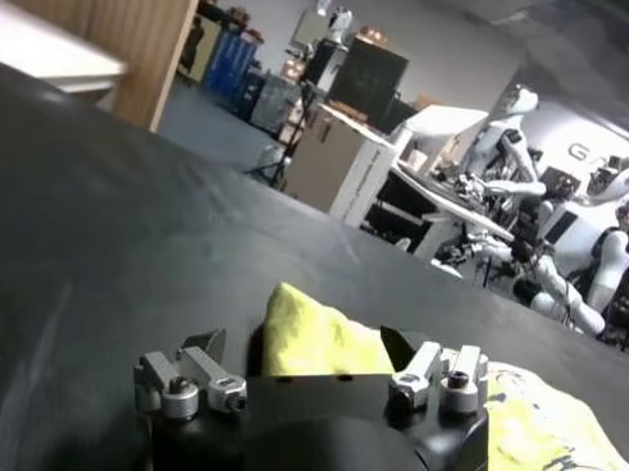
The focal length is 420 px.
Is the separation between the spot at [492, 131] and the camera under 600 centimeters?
yes
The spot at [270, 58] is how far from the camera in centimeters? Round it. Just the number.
664
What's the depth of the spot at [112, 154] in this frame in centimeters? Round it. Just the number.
42
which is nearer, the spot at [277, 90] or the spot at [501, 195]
spot at [501, 195]
